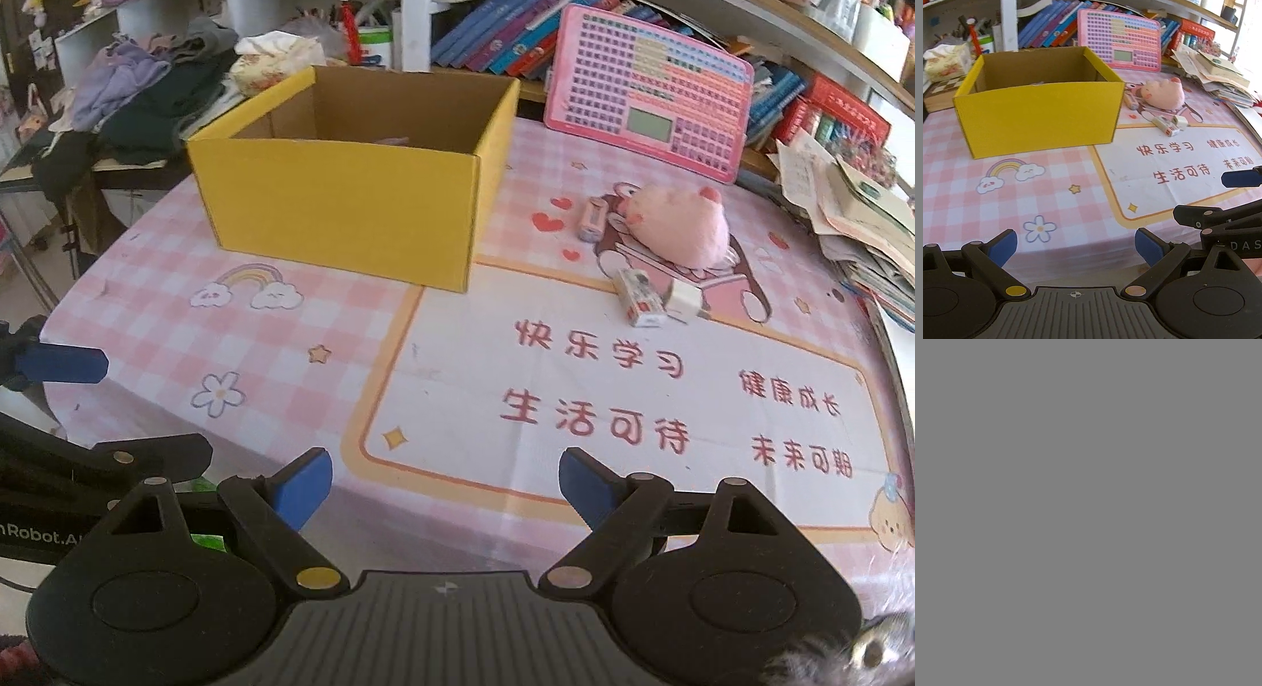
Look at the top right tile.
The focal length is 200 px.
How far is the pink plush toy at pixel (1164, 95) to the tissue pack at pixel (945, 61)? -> 548 mm
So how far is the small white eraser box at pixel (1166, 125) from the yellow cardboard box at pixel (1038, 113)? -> 267 mm
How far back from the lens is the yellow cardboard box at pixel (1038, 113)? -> 275 mm
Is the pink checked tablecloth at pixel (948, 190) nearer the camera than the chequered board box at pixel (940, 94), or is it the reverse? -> The pink checked tablecloth
